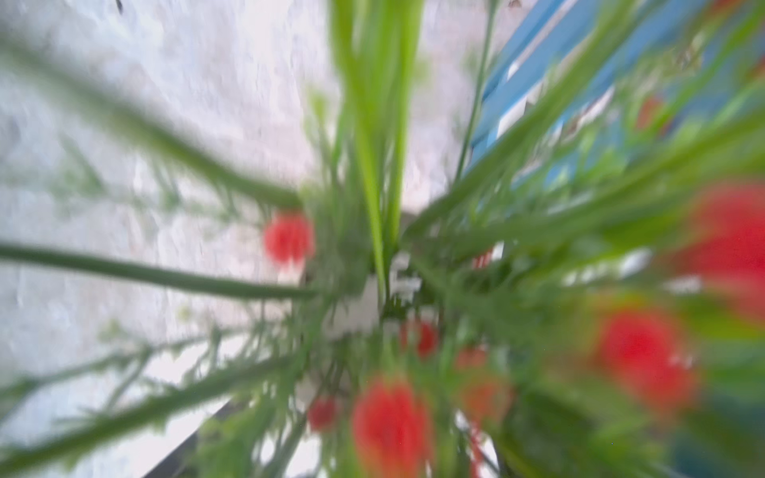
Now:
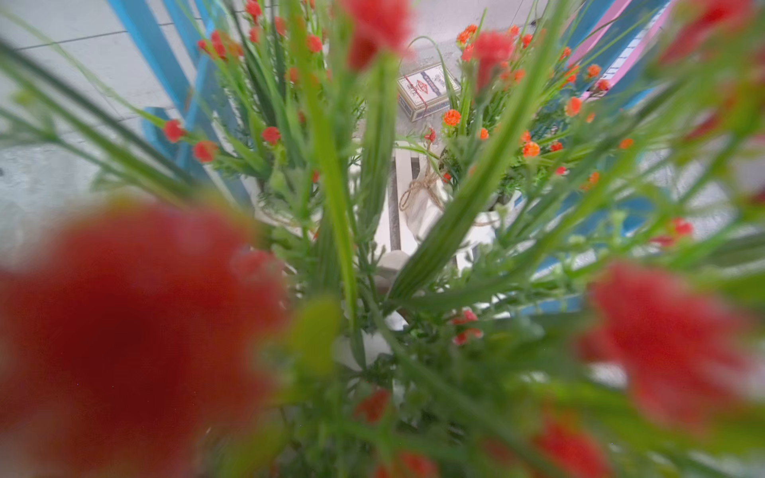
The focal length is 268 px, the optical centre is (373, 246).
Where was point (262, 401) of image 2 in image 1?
moved
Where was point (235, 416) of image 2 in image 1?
moved
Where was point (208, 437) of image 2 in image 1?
moved
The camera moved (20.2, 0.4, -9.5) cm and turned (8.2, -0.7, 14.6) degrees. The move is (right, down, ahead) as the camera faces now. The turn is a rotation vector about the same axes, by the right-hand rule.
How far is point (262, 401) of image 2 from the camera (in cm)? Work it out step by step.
In image 1: it moved, so can't triangulate
Depth by eye ~ 6.9 cm
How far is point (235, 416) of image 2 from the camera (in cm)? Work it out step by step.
In image 1: it moved, so can't triangulate
Depth by eye ~ 6.2 cm
